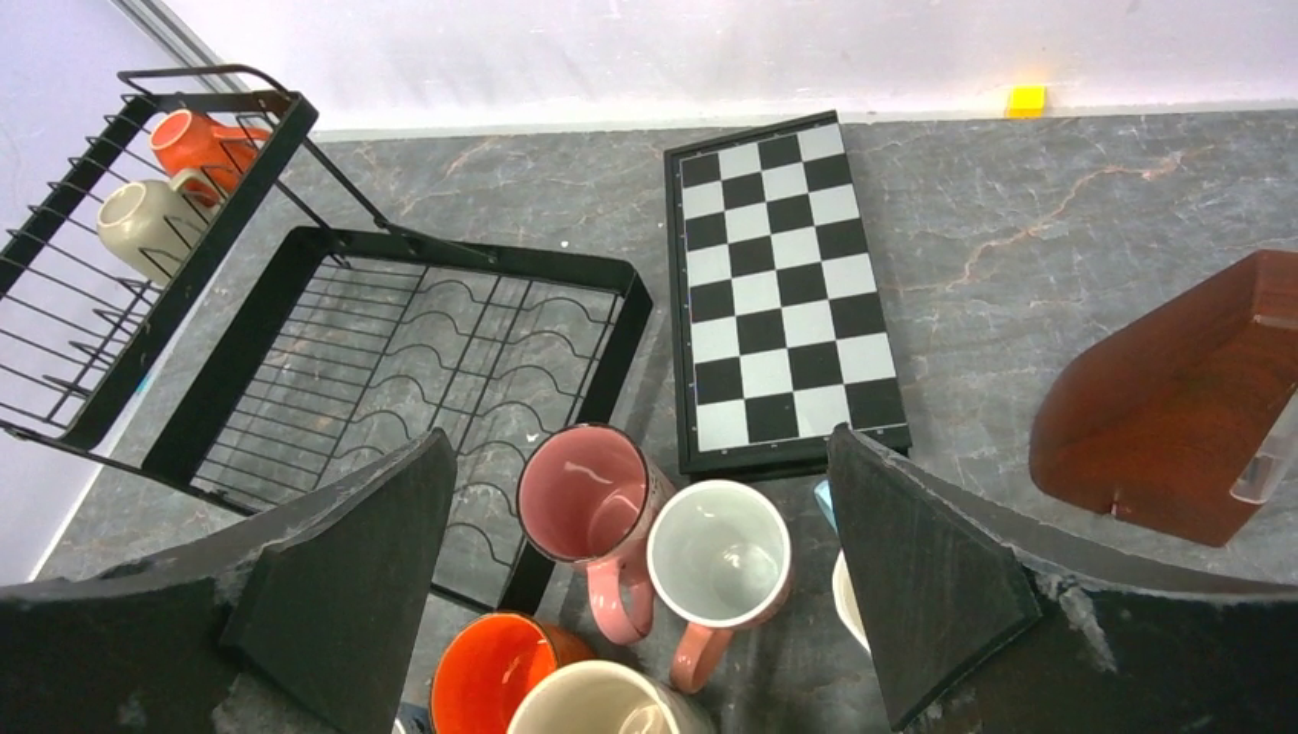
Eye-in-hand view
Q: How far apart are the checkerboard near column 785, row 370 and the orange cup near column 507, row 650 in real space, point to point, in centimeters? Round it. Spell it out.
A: Twenty-seven centimetres.
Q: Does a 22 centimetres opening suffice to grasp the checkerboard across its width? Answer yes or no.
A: Yes.
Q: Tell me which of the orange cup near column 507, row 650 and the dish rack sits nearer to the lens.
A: The orange cup.
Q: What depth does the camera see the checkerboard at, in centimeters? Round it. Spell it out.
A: Forty-eight centimetres.
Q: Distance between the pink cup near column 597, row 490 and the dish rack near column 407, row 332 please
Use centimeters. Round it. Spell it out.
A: Twenty-nine centimetres.
